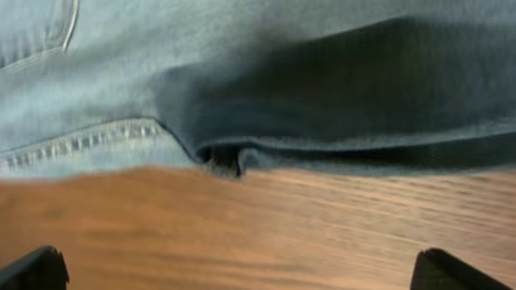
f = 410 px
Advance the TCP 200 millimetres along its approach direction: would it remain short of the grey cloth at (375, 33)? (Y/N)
N
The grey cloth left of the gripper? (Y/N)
N
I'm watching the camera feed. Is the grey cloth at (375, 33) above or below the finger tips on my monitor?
Above.
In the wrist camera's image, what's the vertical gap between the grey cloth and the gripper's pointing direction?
39 millimetres up.
